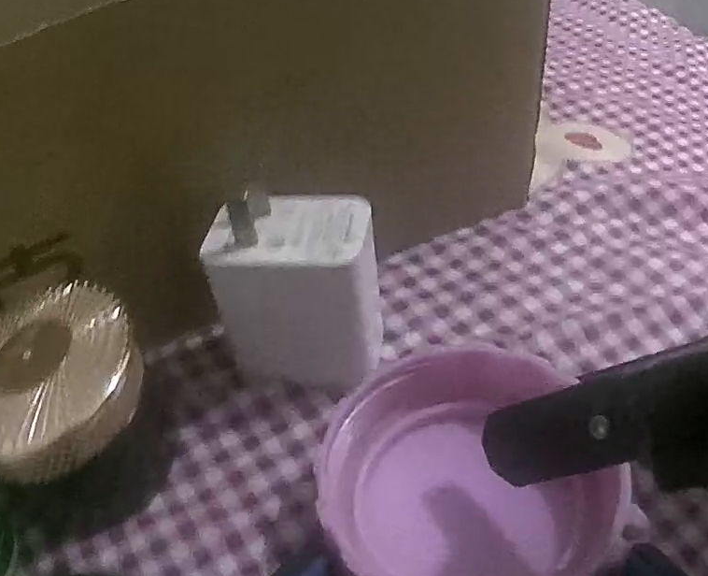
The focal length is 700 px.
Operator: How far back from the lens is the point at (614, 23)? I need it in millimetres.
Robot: 385
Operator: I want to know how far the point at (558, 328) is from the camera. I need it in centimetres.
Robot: 21.0
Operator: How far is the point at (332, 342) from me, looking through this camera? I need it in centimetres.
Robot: 18.9
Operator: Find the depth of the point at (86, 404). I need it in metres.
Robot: 0.158
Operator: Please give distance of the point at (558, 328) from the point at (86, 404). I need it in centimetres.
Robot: 13.9
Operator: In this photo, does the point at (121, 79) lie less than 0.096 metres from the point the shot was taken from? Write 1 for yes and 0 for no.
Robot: 0
